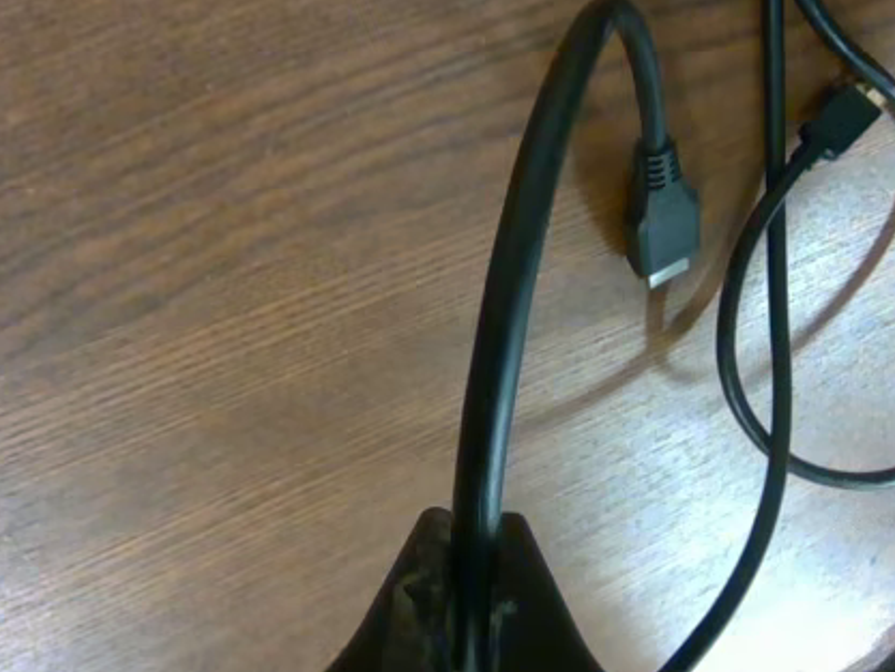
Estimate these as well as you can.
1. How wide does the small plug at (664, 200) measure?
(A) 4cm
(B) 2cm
B
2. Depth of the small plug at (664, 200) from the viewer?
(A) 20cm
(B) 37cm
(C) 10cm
A
